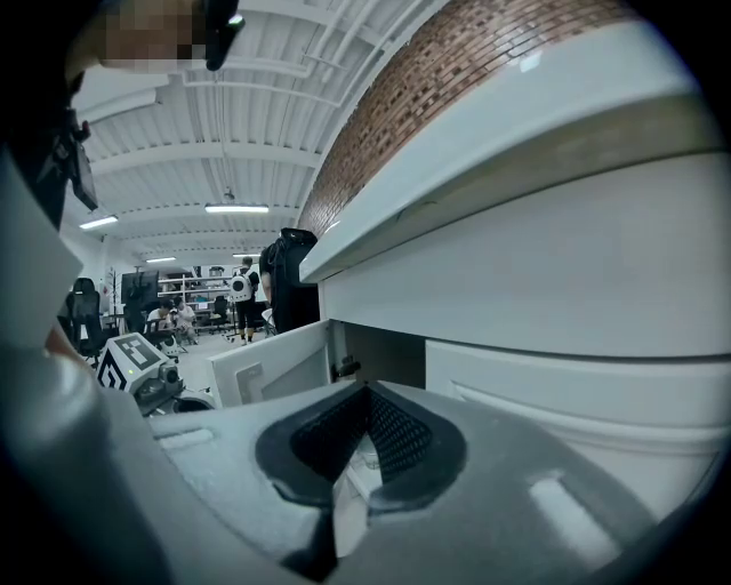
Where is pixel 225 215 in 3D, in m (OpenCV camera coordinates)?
(-3.354, -1.854, 3.274)

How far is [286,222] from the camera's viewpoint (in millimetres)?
4188

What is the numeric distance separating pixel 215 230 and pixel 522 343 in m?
5.929

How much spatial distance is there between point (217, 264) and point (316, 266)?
5.969 metres

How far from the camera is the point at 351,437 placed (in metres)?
0.080

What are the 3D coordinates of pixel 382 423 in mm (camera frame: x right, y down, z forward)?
(9, 71, 81)

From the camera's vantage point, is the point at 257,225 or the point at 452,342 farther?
the point at 257,225

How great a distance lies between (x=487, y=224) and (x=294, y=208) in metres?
4.396

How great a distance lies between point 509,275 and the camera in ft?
0.282

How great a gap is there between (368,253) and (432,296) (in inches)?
3.66

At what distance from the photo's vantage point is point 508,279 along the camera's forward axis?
87 millimetres

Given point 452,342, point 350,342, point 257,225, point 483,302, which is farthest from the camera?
point 257,225

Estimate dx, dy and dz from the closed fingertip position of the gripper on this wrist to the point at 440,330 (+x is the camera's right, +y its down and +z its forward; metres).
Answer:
(0.069, -0.021, 0.028)

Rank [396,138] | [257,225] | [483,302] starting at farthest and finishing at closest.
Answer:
[257,225], [396,138], [483,302]

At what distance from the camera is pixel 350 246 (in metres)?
0.177

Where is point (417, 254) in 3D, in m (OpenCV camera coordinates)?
(0.047, -0.035, 0.151)

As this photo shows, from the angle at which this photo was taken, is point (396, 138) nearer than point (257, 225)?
Yes

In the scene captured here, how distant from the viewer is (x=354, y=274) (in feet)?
0.863

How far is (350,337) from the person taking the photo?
416 millimetres

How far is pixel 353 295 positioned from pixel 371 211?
6.22 inches

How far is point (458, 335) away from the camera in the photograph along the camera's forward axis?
12.0 cm

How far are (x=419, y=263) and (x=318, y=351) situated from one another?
1.006ft

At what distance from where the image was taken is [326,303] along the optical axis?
0.405 m

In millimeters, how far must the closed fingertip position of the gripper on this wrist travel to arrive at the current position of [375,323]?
119

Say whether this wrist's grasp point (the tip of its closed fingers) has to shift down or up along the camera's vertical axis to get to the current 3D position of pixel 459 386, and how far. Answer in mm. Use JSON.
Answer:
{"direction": "down", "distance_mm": 22}

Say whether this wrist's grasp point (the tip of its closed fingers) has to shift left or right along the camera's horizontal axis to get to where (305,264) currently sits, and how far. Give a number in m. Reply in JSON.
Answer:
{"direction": "left", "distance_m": 0.126}
